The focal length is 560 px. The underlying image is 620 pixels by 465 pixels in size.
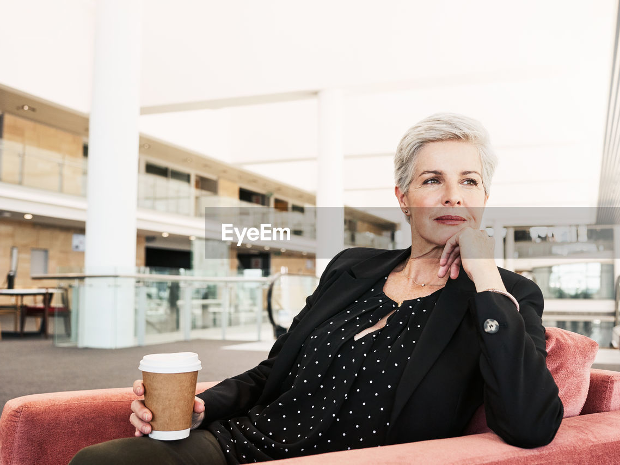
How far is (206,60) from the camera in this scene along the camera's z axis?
9476 millimetres

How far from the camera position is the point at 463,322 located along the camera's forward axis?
4.12ft

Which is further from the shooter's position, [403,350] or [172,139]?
[172,139]

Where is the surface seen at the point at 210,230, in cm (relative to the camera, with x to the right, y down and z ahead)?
(-292, -6, 1656)

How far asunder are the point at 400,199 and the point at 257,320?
287 inches

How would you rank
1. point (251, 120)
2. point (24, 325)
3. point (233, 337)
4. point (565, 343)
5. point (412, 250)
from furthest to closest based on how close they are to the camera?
1. point (251, 120)
2. point (24, 325)
3. point (233, 337)
4. point (412, 250)
5. point (565, 343)

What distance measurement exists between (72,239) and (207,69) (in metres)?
8.15

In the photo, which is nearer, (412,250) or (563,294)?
(412,250)

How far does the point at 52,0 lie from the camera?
32.5 ft

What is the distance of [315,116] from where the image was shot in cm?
1216

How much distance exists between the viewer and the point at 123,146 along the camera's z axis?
694 cm

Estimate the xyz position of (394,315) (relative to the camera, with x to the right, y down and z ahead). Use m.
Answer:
(0.21, 0.20, 1.37)

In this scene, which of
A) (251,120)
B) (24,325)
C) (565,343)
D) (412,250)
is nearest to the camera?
(565,343)

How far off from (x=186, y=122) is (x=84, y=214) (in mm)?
3228

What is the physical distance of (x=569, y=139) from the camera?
11.6 meters

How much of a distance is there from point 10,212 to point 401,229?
8926 mm

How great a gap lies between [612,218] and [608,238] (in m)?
11.3

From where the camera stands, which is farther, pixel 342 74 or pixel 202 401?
pixel 342 74

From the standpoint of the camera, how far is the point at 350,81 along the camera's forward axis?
30.4ft

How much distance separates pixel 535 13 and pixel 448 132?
24.8 ft

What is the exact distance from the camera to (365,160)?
49.1ft

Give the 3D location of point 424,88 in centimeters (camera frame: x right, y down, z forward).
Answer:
(201, -253, 988)

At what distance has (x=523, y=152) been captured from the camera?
13745mm
